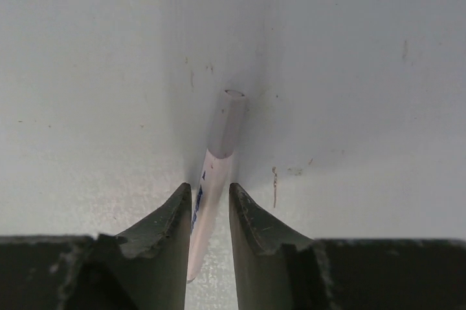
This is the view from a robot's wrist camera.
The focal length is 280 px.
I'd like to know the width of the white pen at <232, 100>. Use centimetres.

Close to 1.3 centimetres.

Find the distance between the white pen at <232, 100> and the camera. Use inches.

Estimated at 4.9 inches.

